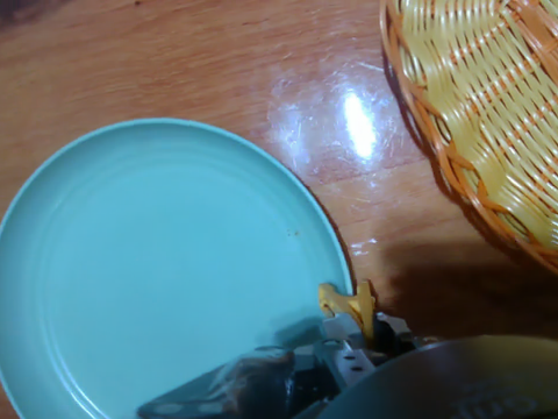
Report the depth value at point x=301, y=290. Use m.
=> I'd say 0.28 metres.
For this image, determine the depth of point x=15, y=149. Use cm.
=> Approximately 31 centimetres.
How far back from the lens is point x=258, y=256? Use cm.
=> Estimated at 28 centimetres.
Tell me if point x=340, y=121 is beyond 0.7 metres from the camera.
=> No.
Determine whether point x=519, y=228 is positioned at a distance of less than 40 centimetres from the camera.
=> Yes.
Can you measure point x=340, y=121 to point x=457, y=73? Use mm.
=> My estimate is 61 millimetres.
